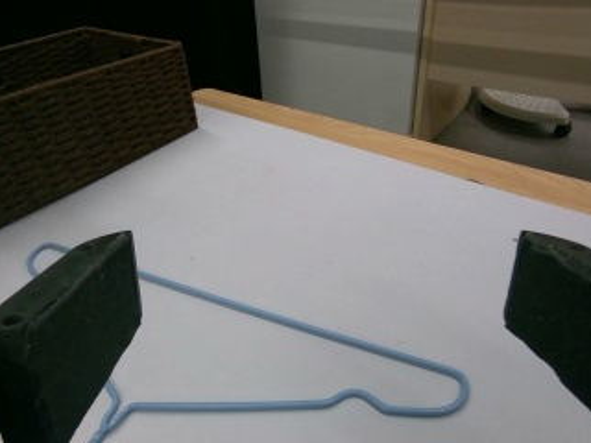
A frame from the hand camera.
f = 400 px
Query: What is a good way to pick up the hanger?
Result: Pinch its thin wire gently.
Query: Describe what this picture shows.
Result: A light blue wire hanger lies on a white tabletop between two dark gripper fingers, with a brown woven basket at the upper left.
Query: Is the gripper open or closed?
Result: The gripper is open.
Query: Give me the range from the camera to the spot at (x=442, y=124).
Result: about 174.5 centimetres
Query: Estimate depth: the basket seen at (x=34, y=130).
Result: about 41.1 centimetres
